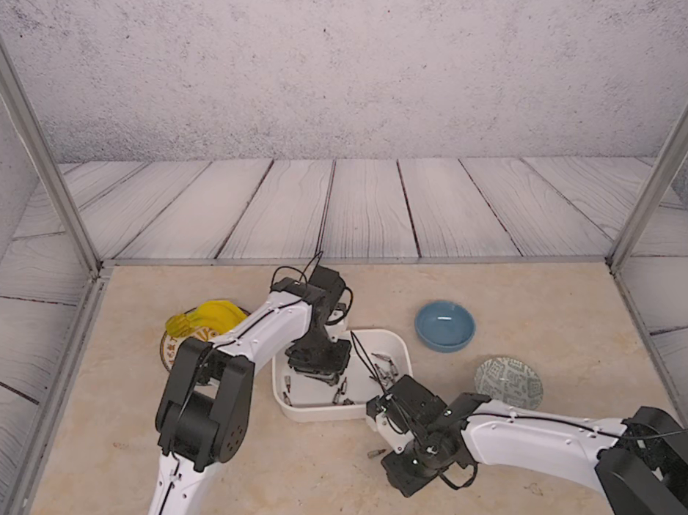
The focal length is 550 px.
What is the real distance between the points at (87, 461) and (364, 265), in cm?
67.6
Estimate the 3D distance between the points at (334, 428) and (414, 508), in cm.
18.9
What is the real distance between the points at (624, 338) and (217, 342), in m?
0.849
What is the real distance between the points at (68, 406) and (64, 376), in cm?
7.8
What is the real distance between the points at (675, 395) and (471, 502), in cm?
49.5
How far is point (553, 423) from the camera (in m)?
0.568
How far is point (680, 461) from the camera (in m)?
0.484
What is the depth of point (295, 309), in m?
0.757
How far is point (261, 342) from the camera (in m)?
0.679
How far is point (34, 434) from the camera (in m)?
1.018
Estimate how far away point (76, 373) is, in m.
1.063
